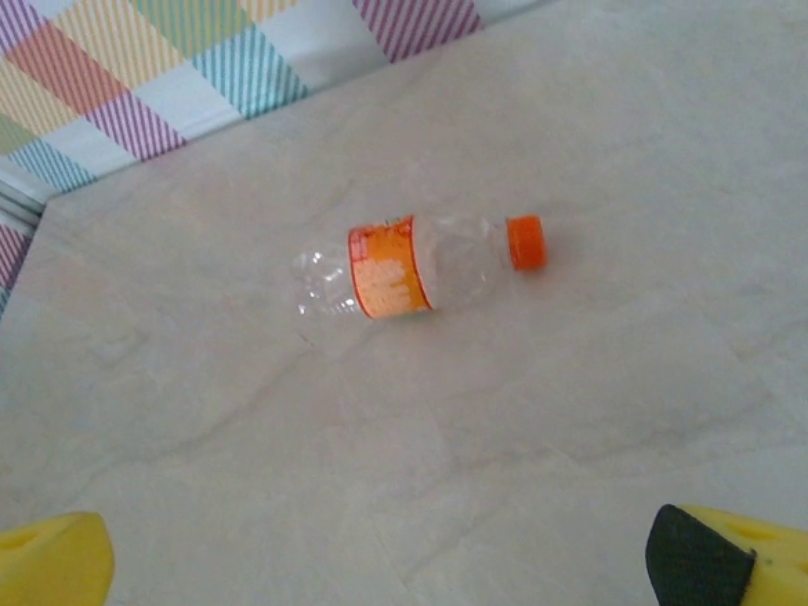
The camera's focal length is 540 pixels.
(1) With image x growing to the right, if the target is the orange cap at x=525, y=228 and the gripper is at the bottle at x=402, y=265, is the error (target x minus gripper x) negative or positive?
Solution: positive
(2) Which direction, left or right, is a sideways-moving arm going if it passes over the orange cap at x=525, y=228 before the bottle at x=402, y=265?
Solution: left
